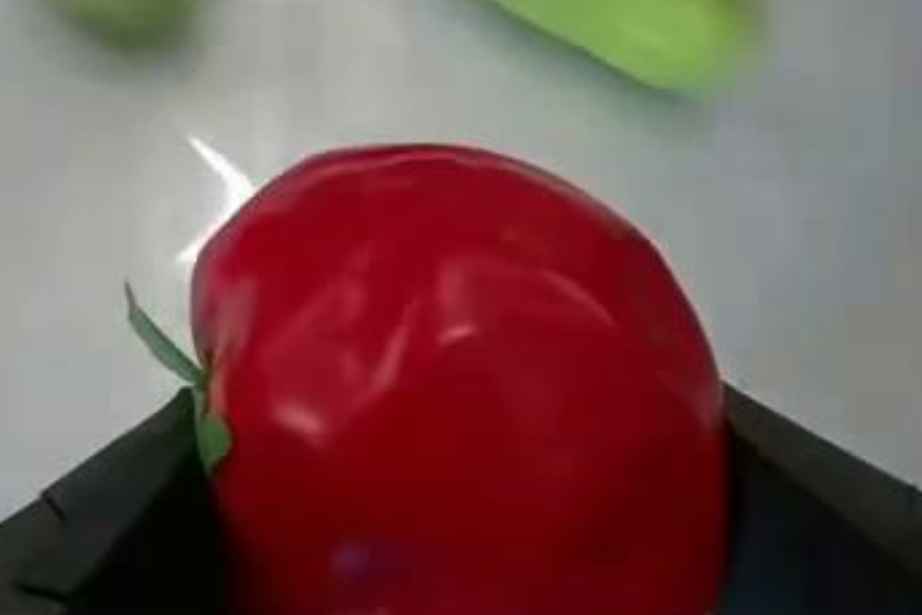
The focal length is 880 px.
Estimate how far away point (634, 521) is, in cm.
8.0
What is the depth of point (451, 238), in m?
0.082
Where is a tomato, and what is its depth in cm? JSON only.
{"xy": [462, 370], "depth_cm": 7.6}
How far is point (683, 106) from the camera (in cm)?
33.2
